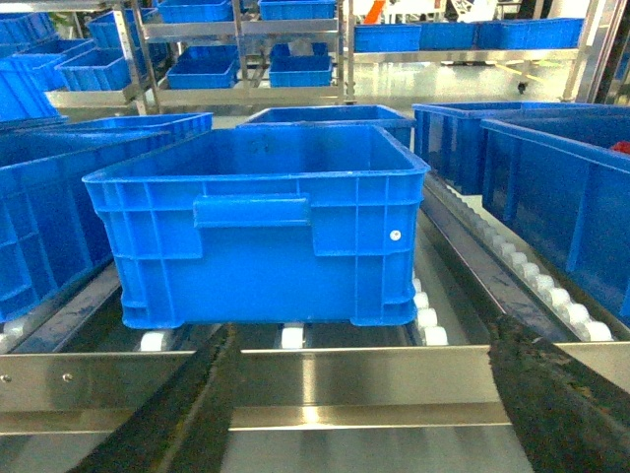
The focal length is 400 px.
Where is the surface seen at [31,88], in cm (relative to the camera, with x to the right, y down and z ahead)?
(-81.1, -44.1, 109.9)

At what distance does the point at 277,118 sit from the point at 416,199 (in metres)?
0.84

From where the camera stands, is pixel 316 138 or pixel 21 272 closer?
pixel 21 272

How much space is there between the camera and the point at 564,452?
7.6 centimetres

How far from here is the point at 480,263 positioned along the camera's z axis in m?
0.51

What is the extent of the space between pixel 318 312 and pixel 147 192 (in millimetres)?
201

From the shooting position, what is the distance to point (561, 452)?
77mm

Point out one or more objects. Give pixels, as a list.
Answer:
- rail (345,378)

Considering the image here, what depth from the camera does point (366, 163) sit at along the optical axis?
0.77 metres

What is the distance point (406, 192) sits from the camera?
355mm

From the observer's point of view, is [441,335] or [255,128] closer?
[441,335]

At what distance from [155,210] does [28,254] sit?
8.34 inches

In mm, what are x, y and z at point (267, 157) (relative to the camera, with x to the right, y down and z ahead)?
(-106, -171, 768)

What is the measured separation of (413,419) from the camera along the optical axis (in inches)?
14.78

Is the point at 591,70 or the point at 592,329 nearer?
the point at 592,329

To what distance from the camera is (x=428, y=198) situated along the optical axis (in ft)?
2.52

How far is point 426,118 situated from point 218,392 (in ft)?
3.50

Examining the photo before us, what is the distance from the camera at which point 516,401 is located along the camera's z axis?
0.291ft
